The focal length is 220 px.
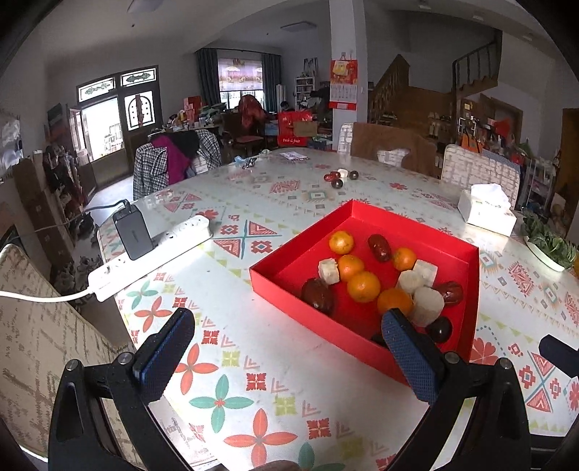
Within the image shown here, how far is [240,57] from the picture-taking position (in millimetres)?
4475

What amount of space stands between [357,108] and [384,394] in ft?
9.068

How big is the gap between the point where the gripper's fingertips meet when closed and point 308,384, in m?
0.091

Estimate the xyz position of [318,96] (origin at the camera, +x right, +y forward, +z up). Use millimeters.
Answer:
(398, 2486, 1963)

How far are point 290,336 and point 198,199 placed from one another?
40.5 centimetres

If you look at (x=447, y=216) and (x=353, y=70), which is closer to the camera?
(x=447, y=216)

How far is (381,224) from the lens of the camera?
0.351 metres

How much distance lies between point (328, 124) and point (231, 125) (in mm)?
1575

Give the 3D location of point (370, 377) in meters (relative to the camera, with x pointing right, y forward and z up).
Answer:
(0.072, 0.161, -0.116)

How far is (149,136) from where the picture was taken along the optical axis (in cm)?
368.7

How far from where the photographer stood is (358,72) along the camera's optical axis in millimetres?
1916

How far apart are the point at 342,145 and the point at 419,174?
1.493 feet

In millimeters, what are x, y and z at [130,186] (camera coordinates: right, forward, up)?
(-2910, 3252, 1065)

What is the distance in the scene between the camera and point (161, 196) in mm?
528

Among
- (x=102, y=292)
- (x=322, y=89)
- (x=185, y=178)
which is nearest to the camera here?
(x=102, y=292)

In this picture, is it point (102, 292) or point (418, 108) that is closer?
point (102, 292)

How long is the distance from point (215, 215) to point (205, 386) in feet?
1.059

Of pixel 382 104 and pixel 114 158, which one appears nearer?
pixel 382 104

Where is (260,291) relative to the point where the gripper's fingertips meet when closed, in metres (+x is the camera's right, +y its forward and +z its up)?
(-0.031, 0.109, -0.017)

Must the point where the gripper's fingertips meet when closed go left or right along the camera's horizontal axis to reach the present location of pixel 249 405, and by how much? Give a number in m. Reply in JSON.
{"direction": "left", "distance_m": 0.032}

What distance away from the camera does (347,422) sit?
0.129 metres

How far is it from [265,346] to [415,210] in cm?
40.6

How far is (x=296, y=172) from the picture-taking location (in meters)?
0.620

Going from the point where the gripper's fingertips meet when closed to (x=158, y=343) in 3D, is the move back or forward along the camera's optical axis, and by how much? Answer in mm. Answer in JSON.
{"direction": "back", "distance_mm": 60}

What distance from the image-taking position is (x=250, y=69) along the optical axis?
4925 millimetres

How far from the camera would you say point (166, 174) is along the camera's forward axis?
89.3 centimetres

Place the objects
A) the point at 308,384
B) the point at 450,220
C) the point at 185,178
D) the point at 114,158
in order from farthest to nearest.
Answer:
1. the point at 114,158
2. the point at 185,178
3. the point at 450,220
4. the point at 308,384
